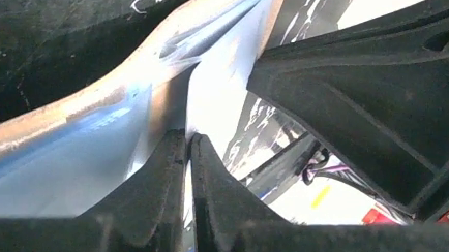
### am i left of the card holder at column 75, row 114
Nope.

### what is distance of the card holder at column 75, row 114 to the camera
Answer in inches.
~4.3 inches.

